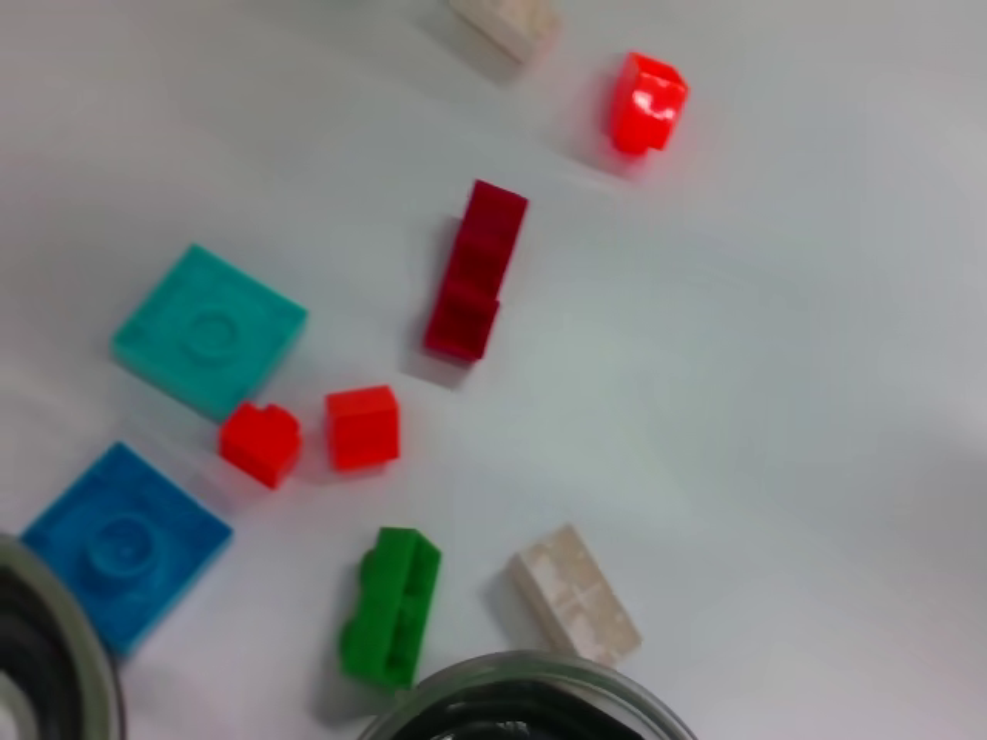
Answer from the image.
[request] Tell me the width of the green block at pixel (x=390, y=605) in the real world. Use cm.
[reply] About 1.6cm.
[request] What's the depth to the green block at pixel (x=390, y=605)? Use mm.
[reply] About 205mm.
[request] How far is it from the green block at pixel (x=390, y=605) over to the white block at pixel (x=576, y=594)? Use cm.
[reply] About 4.3cm.
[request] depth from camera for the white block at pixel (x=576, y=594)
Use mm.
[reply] About 216mm.
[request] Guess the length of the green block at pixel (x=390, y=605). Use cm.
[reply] About 3.4cm.
